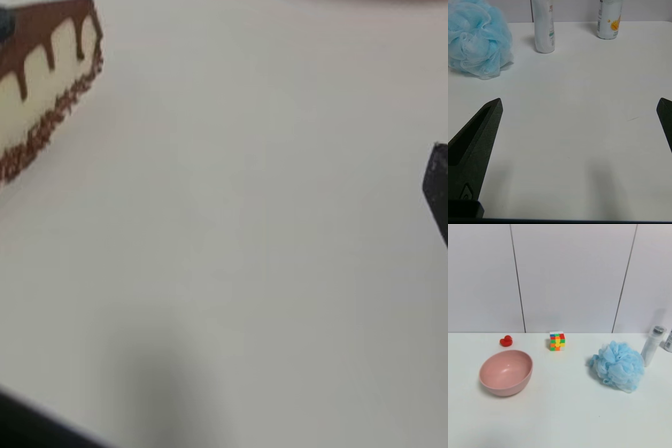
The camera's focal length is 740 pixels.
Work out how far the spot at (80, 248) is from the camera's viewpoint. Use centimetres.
23.1 cm
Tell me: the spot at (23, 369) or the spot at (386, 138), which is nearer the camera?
The spot at (23, 369)
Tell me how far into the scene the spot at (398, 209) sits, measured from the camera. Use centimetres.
25.1 cm
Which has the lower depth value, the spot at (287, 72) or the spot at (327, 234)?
The spot at (327, 234)
